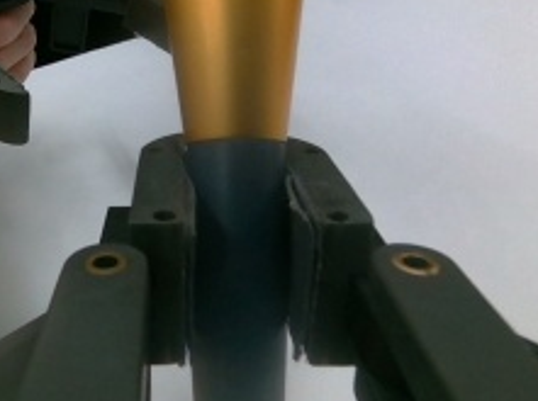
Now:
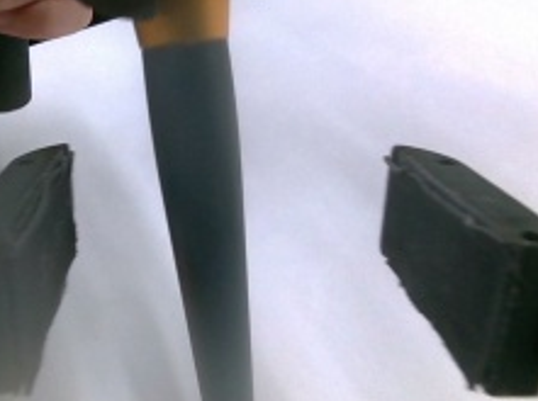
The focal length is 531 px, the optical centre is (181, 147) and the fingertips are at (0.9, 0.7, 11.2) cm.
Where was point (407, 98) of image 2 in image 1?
[344, 127]
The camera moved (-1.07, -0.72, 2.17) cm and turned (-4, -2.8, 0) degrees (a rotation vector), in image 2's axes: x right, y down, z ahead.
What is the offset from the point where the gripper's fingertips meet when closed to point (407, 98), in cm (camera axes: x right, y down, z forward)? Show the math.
In image 1: (344, 127)
Lens distortion: small
With the camera's turn undone = (344, 127) rotated by (4, 2.8, 0) degrees = (374, 89)
Parallax in x = 374 − 407 = -33 px
Pixels from centre = 374 − 181 = 193 px
Depth = (focal length × move right − pixels from centre × move ahead) ÷ parallax = (531 × (-1.07) − 193 × 2.17) ÷ (-33) = (-568.17 − 418.81) ÷ (-33) = -986.98 ÷ (-33) = 29.9 cm
Right of the camera = (x − centre x) × depth ÷ focal length = (407 − 181) × 29.9 ÷ 531 = 12.7 cm
Down from the camera = (y − centre y) × depth ÷ focal length = (98 − 147) × 29.9 ÷ 531 = -2.8 cm
From the fingertips = (right, down, depth) − fingertips = (12.7, -2.8, 29.9) − (0.9, 0.7, 11.2) = (11.8, -3.5, 18.7) cm
Between the fingers? no
